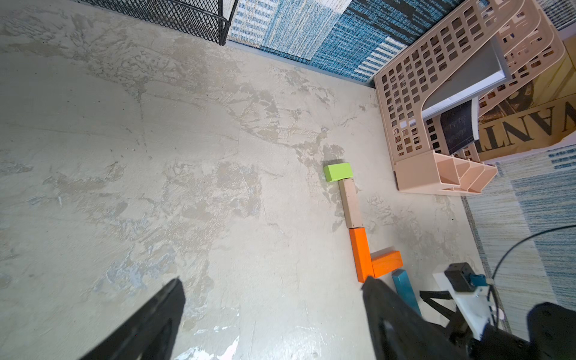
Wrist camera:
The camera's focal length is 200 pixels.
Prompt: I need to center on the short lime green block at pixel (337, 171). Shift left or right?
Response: Right

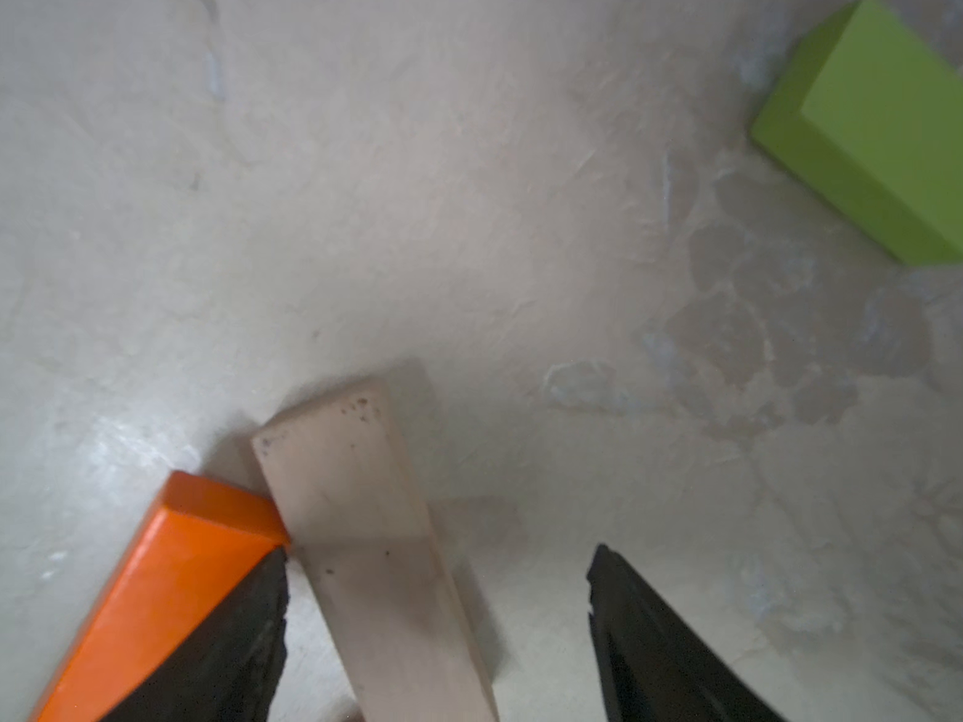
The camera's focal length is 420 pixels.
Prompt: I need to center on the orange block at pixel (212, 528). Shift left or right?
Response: Left

